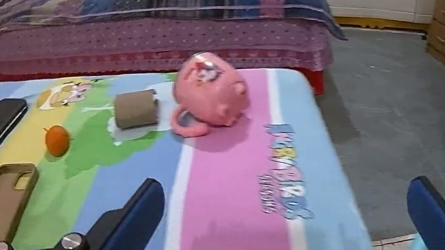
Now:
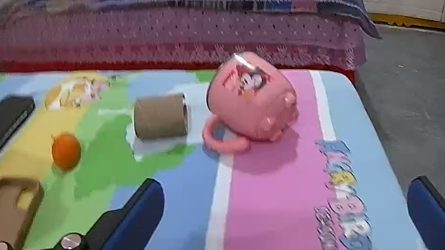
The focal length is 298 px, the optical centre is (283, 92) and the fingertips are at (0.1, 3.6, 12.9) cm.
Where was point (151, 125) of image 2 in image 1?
[128, 116]
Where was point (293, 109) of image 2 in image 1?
[244, 97]
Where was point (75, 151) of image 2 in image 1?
[65, 140]
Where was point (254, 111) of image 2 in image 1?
[210, 99]
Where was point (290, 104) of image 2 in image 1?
[240, 93]
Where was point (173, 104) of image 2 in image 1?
[146, 98]
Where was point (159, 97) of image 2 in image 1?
[134, 93]
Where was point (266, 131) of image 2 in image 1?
[221, 116]
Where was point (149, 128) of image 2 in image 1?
[127, 119]
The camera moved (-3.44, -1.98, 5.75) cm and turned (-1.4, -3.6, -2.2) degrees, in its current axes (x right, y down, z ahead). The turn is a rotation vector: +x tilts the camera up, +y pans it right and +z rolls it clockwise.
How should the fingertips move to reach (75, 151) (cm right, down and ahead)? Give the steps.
In image 1: (65, 140)
Lens distortion: too large to triangulate
Estimated depth: about 25.1 cm
Right of the camera: about -21.7 cm
Down from the camera: about 6.2 cm
From the fingertips = (right, down, depth) - fingertips = (-21.7, 6.2, 25.1) - (0.1, 3.6, 12.9) = (-21.8, 2.6, 12.2) cm
Would closing now pinch that exact spot? no
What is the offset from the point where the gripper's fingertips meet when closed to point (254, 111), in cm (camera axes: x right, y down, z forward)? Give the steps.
In image 1: (210, 99)
Lens distortion: too large to triangulate
Estimated depth: about 27.2 cm
Right of the camera = (x - centre x) * depth / focal length = (254 - 283) * 27.2 / 298 = -2.6 cm
Down from the camera = (y - centre y) * depth / focal length = (111 - 92) * 27.2 / 298 = 1.7 cm
From the fingertips = (right, down, depth) - fingertips = (-2.6, 1.7, 27.2) - (0.1, 3.6, 12.9) = (-2.7, -1.9, 14.3) cm
Would closing now pinch that exact spot? no
